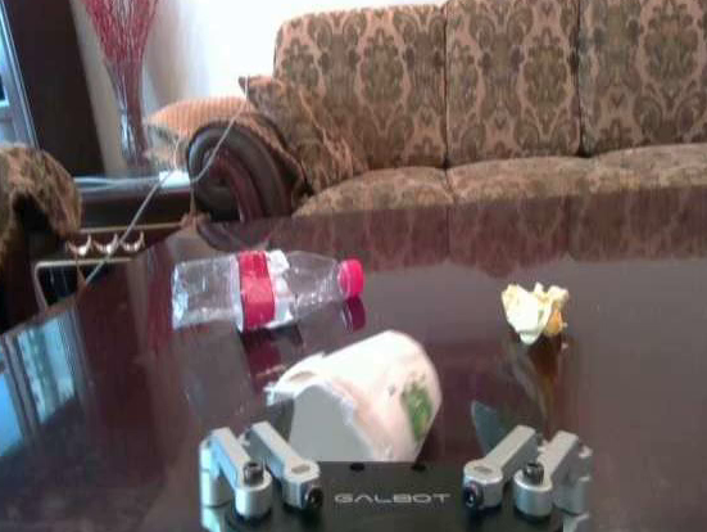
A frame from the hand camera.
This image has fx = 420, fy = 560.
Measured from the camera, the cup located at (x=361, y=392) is 19.1 centimetres away.
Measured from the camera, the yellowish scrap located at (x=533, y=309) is 33.7 centimetres away.
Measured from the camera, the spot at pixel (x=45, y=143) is 202.8 centimetres away.
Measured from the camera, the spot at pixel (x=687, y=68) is 151.9 centimetres away.
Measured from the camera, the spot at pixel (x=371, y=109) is 174.6 centimetres away.
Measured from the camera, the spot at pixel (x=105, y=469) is 25.8 centimetres away.
